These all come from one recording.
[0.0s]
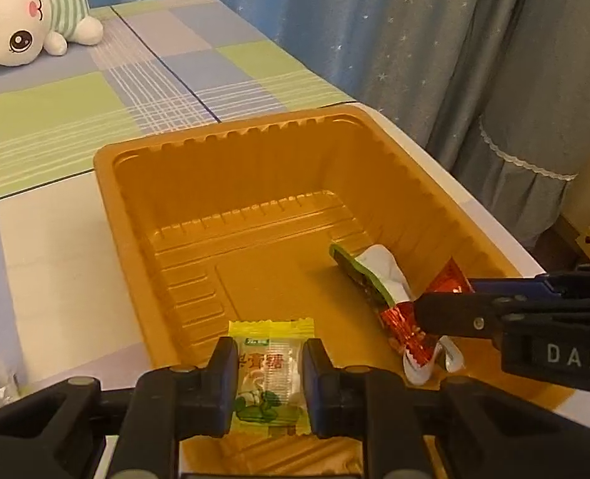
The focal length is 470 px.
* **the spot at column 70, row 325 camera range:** 10.6 inches
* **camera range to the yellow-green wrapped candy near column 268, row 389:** 5.5 inches
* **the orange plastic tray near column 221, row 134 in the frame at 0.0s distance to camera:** 12.6 inches
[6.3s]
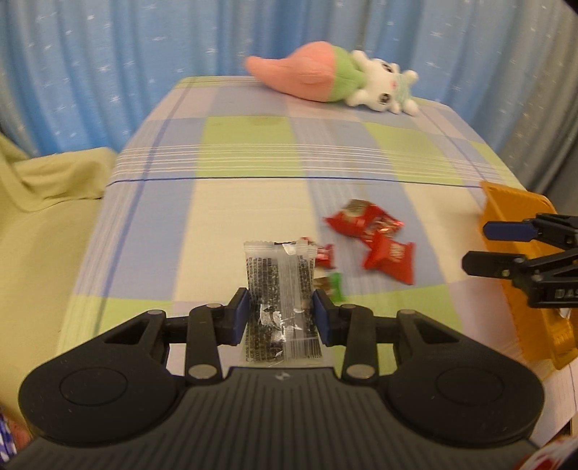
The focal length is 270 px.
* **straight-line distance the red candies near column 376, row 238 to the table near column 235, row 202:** 6.6 inches
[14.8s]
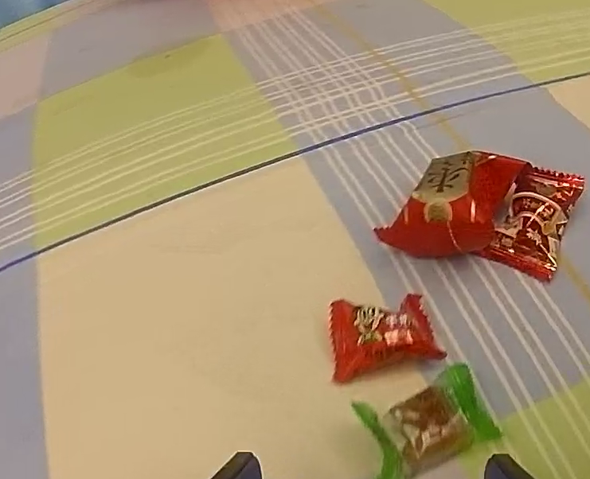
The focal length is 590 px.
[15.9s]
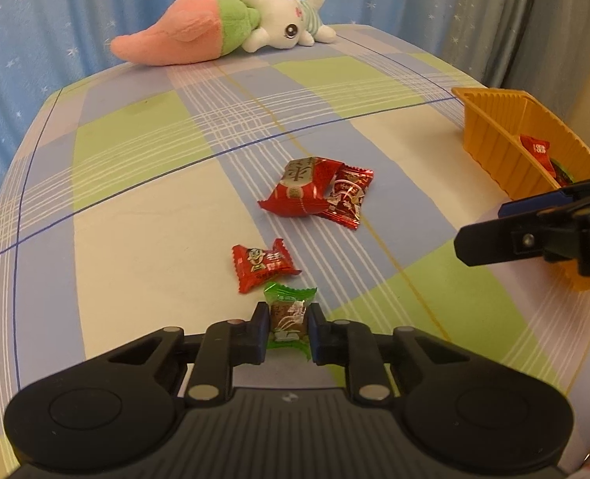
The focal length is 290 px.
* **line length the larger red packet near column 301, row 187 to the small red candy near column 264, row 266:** 2.3 inches
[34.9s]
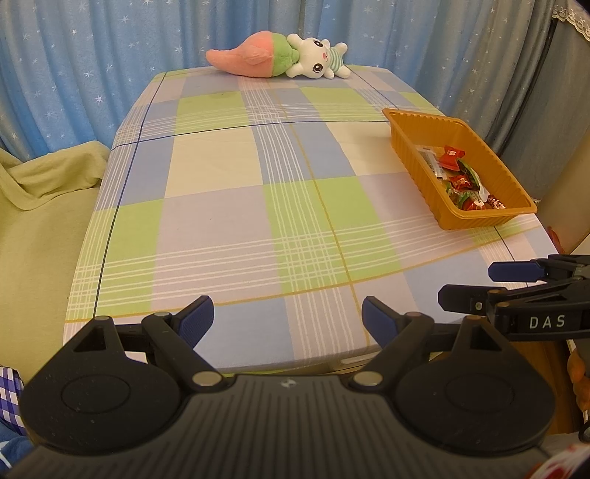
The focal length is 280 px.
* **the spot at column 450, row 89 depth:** 40.3 inches
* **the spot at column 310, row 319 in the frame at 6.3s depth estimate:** 5.5 inches
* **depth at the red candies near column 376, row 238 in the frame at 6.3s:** 10.5 inches
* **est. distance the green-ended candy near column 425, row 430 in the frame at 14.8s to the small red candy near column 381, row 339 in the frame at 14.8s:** 1.6 inches
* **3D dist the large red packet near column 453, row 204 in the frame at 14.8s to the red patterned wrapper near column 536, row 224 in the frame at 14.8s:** 1.6 inches
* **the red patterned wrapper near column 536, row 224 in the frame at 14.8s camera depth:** 9.1 inches
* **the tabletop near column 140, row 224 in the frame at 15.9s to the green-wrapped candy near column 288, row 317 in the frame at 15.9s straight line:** 5.7 inches
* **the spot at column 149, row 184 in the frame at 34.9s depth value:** 15.3 inches
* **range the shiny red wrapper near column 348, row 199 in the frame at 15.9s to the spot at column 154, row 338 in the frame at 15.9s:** 6.7 inches
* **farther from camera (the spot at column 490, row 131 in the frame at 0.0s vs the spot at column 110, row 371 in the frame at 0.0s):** the spot at column 490, row 131 in the frame at 0.0s
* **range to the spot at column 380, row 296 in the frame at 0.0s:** 11.6 inches
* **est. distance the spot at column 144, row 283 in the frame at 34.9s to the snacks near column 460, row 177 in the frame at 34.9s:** 20.3 inches
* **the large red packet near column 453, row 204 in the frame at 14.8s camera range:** 8.7 inches
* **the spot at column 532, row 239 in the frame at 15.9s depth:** 3.7 inches
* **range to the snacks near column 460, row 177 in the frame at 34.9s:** 16.3 inches
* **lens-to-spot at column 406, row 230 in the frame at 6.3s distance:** 12.4 inches
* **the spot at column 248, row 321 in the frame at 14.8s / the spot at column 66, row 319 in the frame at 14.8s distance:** 3.5 inches
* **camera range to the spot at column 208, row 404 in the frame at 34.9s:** 2.0 inches
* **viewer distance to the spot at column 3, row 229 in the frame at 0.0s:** 12.2 inches
